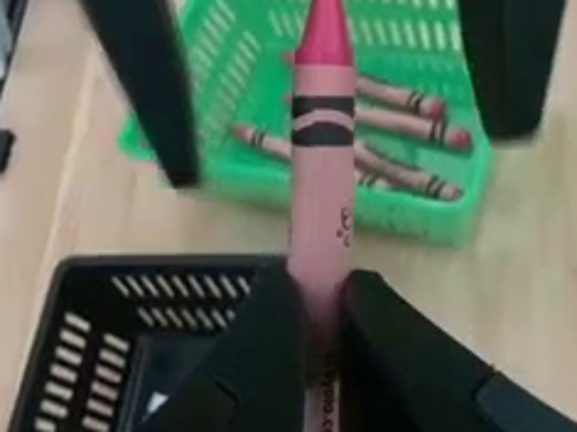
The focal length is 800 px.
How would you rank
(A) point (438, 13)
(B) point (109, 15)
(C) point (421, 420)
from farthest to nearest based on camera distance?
1. (A) point (438, 13)
2. (B) point (109, 15)
3. (C) point (421, 420)

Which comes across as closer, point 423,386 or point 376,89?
point 423,386

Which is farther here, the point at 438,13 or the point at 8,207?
the point at 8,207

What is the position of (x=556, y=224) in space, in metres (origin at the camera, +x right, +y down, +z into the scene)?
(0.102, 0.003, 0.311)

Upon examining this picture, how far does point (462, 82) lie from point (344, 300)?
27.5 centimetres

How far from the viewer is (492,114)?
10.4 cm

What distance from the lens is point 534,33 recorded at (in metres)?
0.098

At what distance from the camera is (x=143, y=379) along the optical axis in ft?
1.089

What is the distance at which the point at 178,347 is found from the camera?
1.099ft

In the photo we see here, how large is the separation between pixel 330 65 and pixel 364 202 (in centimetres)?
18.8

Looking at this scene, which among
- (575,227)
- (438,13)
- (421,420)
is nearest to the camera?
(421,420)

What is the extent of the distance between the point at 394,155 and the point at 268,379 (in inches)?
10.97

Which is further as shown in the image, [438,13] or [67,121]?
[67,121]

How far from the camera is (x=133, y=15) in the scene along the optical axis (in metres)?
0.094

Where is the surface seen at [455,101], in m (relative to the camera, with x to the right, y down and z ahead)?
(0.073, -0.051, 0.351)

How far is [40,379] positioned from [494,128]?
240 millimetres

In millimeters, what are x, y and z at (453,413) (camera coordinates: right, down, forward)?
(14, 17, 69)

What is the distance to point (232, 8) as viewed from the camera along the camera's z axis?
374 millimetres

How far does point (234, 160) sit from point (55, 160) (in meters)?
0.111

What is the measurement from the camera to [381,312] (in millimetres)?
92

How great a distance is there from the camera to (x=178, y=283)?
1.008ft

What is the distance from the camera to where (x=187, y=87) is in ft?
0.334
